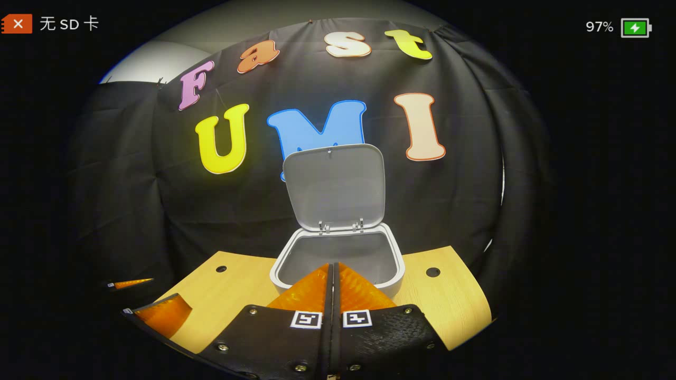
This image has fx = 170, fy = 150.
(1) Depth estimate for point (201, 218), please.
[A] 110.6 centimeters
[B] 64.2 centimeters
Solution: B
(2) What's the length of the vector from point (457, 161) to point (321, 219)?
[A] 57.1 centimeters
[B] 104.6 centimeters
Solution: A
(3) I'd like the distance from the camera to point (285, 193).
[A] 60.8 centimeters
[B] 98.2 centimeters
Solution: A
(4) How far away from the viewer does point (457, 161) sit?
[A] 52.5 centimeters
[B] 24.1 centimeters
Solution: A
(5) Okay, how far behind point (321, 219) does point (360, 87) sit?
[A] 13.6 centimeters
[B] 21.9 centimeters
Solution: A
